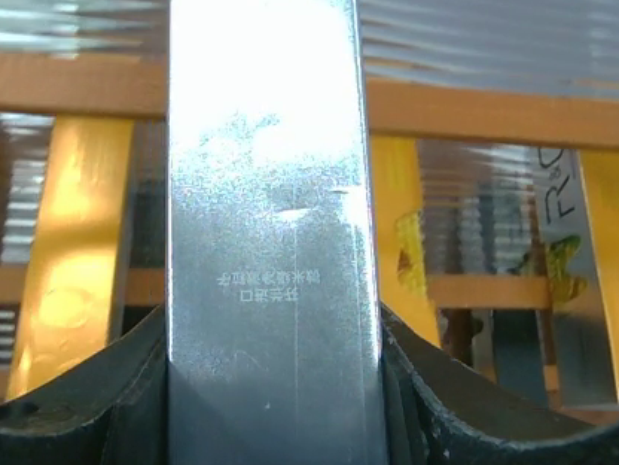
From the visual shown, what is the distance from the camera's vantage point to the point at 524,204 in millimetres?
394

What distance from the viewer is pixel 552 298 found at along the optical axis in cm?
36.6

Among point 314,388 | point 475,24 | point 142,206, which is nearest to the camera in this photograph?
point 314,388

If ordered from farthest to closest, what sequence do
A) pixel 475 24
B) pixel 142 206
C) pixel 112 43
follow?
pixel 142 206 → pixel 475 24 → pixel 112 43

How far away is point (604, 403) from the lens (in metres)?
0.31

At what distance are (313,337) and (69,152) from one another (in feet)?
0.73

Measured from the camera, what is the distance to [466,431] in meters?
0.07

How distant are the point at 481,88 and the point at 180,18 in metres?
0.17

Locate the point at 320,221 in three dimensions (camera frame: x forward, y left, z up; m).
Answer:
(0.107, -0.002, 0.002)

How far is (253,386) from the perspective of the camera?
10.1 cm

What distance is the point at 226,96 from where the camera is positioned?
0.11m

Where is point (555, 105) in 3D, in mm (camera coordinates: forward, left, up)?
(246, -102, 53)

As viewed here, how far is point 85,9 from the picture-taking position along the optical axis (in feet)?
0.71

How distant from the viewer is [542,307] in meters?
0.37

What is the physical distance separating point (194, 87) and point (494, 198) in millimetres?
316

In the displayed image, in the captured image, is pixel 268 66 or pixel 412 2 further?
pixel 412 2

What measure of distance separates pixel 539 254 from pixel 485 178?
60 mm

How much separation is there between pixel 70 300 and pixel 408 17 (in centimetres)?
19.3

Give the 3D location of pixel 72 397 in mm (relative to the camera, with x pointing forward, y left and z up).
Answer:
(82, 34, -23)

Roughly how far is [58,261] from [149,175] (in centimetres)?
8.2

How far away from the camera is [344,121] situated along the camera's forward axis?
110 mm

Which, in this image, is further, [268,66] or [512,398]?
[268,66]

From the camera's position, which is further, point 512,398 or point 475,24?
point 475,24
